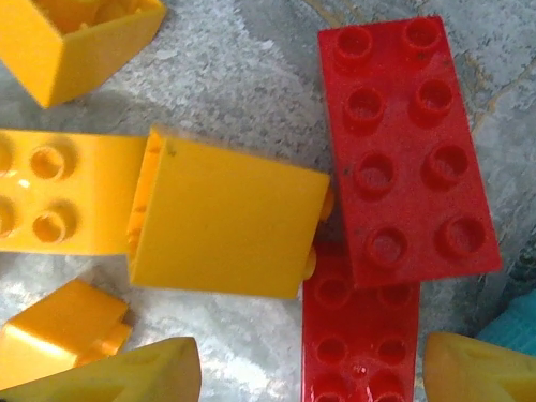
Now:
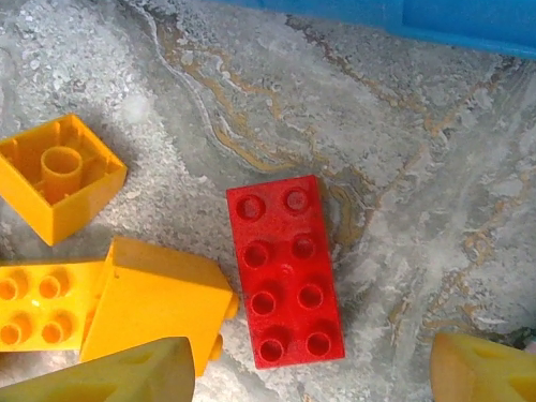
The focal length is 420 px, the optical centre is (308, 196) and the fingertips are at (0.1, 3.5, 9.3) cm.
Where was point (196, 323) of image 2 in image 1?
[280, 226]
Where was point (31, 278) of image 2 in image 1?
[18, 147]
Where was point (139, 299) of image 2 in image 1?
[205, 185]
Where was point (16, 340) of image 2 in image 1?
out of view
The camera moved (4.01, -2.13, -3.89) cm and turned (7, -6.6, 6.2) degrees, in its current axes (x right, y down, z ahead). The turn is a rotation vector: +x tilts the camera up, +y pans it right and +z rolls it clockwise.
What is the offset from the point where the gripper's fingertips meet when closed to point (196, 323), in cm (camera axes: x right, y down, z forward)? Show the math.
Same point in image 1: (280, 226)
Lens distortion: small
Corrected for the turn = (280, 226) rotated by (-7, 6.6, -6.2) degrees = (335, 278)
Shift in x = 335 - 196 = 139 px
Pixels from centre = 335 - 308 = 27 px
Depth = (focal length * move right - pixels from centre * move ahead) / shift = (420 * 4.01 - 27 * (-3.89)) / 139 = (1684.2 - (-105.03)) / 139 = 1789.23 / 139 = 12.9 cm
Right of the camera = (x - centre x) * depth / focal length = (196 - 308) * 12.9 / 420 = -3.4 cm
Down from the camera = (y - centre y) * depth / focal length = (323 - 196) * 12.9 / 420 = 3.9 cm
From the fingertips = (right, down, depth) - fingertips = (-3.4, 3.9, 12.9) - (0.1, 3.5, 9.3) = (-3.5, 0.4, 3.6) cm
Would closing now pinch that exact spot? no
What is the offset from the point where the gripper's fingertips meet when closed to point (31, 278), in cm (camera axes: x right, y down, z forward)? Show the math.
Same point in image 1: (18, 147)
Lens distortion: small
Corrected for the turn = (18, 147) rotated by (-7, 6.6, -6.2) degrees = (84, 227)
Shift in x = 84 - 31 = 53 px
Pixels from centre = 84 - 308 = -224 px
Depth = (focal length * move right - pixels from centre * move ahead) / shift = (420 * 4.01 - (-224) * (-3.89)) / 53 = (1684.2 - 871.36) / 53 = 812.84 / 53 = 15.3 cm
Right of the camera = (x - centre x) * depth / focal length = (31 - 308) * 15.3 / 420 = -10.1 cm
Down from the camera = (y - centre y) * depth / focal length = (278 - 196) * 15.3 / 420 = 3.0 cm
From the fingertips = (right, down, depth) - fingertips = (-10.1, 3.0, 15.3) - (0.1, 3.5, 9.3) = (-10.2, -0.5, 6.0) cm
Would closing now pinch that exact spot? no
